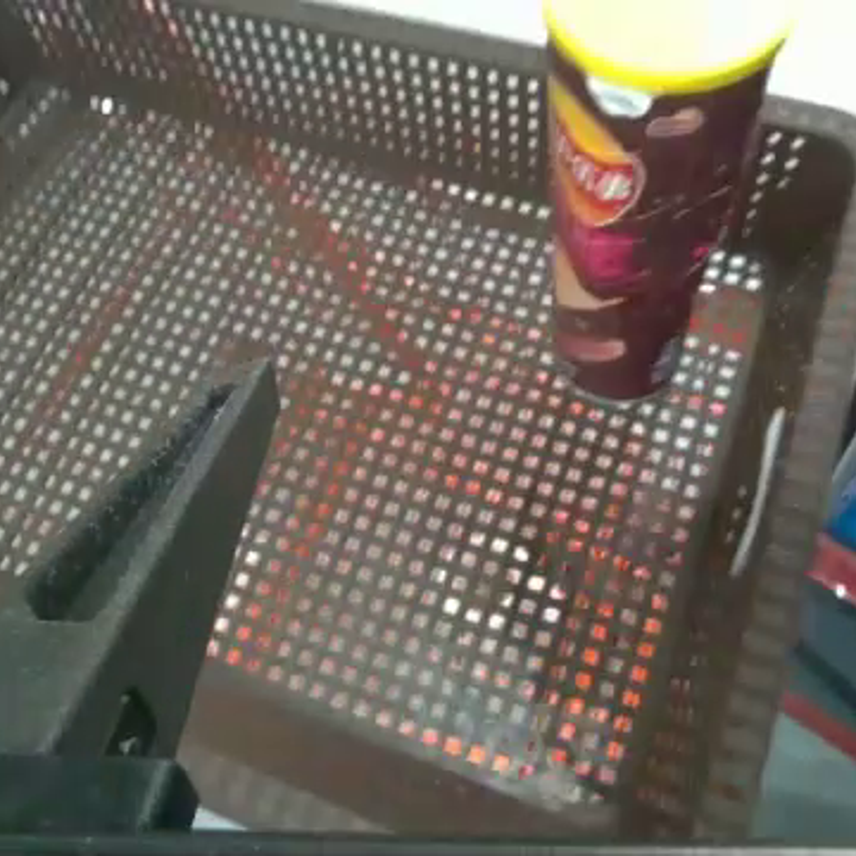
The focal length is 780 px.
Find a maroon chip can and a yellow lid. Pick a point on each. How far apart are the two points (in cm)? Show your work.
Maroon chip can: at (652, 120), depth: about 20.6 cm
Yellow lid: at (664, 46), depth: about 19.3 cm
Offset across the image: about 1.3 cm
Depth offset = 20.6 - 19.3 = 1.3 cm
Distance = sqrt(offset across the image^2 + depth offset^2) = sqrt(1.3^2 + 1.3^2) = 1.8 cm
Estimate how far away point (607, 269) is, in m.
0.27
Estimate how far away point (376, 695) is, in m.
0.33
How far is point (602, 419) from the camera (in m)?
0.37
